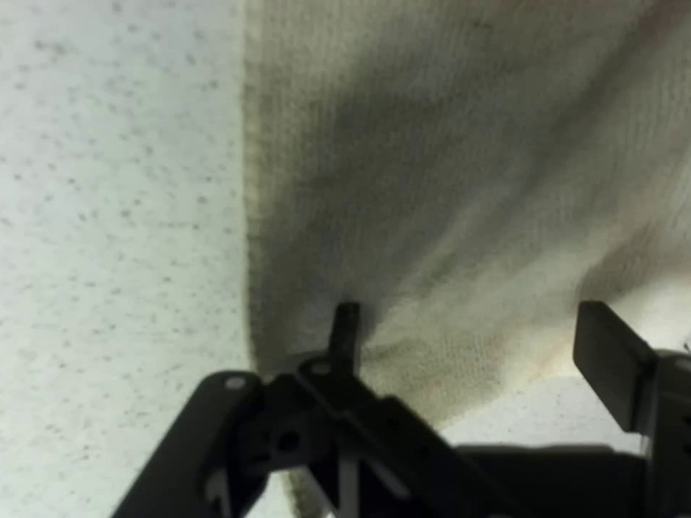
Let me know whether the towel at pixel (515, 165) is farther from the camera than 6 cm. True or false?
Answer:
true
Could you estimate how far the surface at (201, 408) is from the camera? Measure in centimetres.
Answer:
10.7
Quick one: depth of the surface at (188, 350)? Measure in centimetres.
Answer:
15.2
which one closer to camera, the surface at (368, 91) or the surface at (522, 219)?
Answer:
surface at (368, 91)
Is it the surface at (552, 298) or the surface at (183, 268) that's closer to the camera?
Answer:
surface at (183, 268)
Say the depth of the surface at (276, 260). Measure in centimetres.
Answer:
13.6
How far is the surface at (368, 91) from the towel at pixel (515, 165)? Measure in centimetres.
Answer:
4.6
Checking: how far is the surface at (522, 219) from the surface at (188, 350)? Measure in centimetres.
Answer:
10.1
